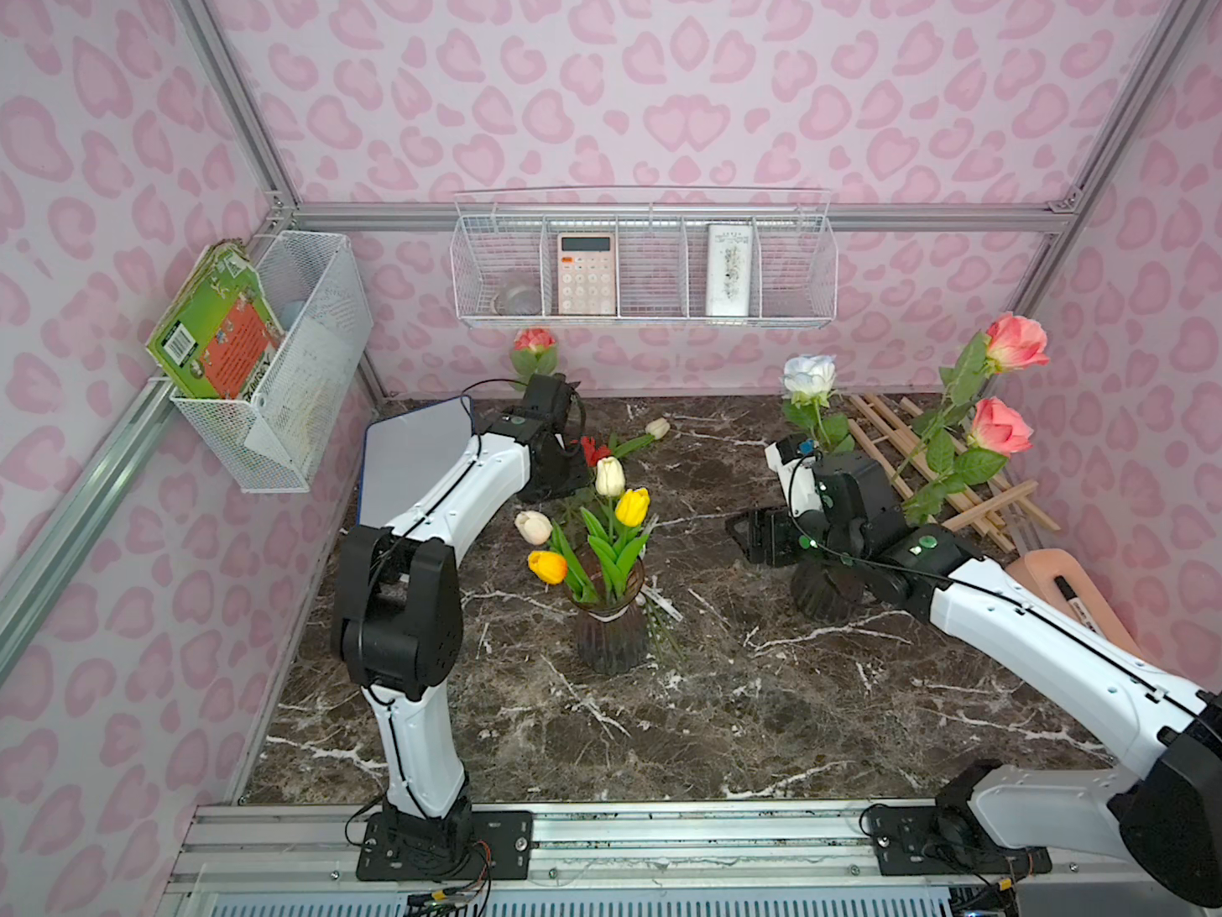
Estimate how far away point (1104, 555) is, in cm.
95.3
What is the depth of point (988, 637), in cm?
51.7
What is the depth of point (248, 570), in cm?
89.3
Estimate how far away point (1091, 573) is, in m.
0.958
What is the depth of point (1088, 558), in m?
0.987
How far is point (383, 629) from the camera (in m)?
0.520
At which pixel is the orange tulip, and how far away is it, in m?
(550, 568), 0.648 m
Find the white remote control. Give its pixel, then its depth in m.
(730, 247), 0.934 m
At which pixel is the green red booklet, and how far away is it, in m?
(217, 337), 0.728 m
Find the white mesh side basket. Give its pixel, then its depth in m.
(274, 439), 0.737 m
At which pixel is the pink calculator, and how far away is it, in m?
(587, 279), 0.957 m
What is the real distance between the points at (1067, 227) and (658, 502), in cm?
77.4
